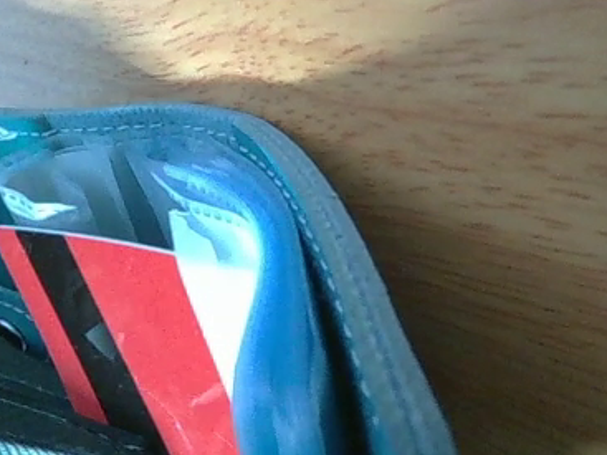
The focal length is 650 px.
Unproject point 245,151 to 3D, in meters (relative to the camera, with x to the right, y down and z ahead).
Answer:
(-0.007, -0.009, 0.078)

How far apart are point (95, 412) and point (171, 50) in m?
0.07

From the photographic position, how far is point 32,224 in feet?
0.32

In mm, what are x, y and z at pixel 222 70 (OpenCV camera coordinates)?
(-10, -19, 81)

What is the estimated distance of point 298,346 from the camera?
59 mm

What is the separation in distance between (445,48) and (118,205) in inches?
2.31

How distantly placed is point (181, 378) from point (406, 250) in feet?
0.15

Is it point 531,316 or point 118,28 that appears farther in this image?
point 118,28

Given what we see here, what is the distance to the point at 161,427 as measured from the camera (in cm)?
11.2

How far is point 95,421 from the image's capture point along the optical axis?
11.8cm

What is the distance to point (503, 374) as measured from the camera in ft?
0.23

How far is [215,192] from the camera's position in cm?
8.0

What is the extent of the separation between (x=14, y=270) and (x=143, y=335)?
2.4 centimetres

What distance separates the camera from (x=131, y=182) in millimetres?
95

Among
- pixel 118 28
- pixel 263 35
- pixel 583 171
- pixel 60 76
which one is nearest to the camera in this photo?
pixel 583 171

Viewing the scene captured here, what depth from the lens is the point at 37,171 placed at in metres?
0.10

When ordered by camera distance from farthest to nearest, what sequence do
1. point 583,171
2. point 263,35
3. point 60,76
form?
point 60,76
point 263,35
point 583,171

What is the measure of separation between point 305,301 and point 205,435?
0.173 feet

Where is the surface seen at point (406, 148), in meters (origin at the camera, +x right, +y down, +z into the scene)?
(0.010, -0.008, 0.063)

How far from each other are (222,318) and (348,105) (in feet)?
0.12

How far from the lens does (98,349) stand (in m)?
0.11

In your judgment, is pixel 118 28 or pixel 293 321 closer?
pixel 293 321

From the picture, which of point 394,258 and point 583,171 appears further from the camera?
point 394,258
